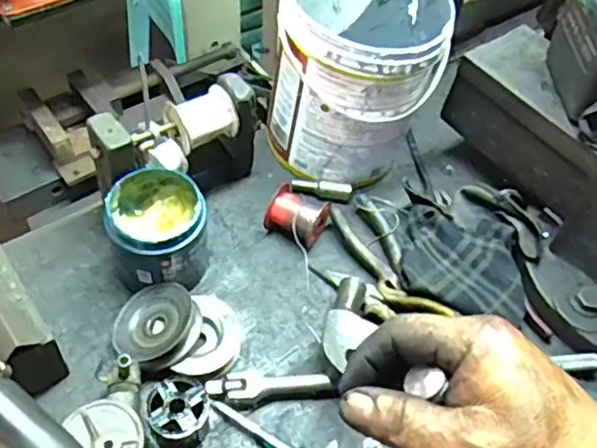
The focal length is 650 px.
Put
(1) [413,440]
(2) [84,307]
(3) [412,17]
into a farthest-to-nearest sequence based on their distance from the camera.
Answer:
1. (3) [412,17]
2. (2) [84,307]
3. (1) [413,440]

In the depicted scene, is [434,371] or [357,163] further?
[357,163]

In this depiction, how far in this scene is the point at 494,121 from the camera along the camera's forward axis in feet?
2.276

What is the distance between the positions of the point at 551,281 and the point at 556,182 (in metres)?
0.101

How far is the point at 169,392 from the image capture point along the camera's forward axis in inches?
21.67

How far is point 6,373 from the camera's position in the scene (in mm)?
348

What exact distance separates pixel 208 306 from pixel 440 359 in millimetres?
355

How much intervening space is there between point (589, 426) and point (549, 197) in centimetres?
43.0

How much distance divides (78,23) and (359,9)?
1.532 metres

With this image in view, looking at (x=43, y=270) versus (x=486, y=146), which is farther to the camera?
(x=486, y=146)

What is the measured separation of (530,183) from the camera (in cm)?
69.3

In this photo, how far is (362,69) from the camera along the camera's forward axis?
1.986 ft

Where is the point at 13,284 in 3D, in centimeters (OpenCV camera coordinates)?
(-24.4, 5.2, 55.5)

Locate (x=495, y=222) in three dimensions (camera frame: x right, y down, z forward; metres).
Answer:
(0.209, -0.002, 0.684)

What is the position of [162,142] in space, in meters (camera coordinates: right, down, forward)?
(-0.135, -0.081, 0.641)

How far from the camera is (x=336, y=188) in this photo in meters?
0.735

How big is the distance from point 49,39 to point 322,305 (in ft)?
5.708

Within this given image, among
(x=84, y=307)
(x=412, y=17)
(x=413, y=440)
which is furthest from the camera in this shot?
(x=412, y=17)

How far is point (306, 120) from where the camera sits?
0.687 m

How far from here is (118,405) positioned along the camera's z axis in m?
0.528

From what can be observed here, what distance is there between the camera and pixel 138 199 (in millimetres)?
651

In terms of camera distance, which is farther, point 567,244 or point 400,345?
point 567,244

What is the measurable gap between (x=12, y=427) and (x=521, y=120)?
1.771ft
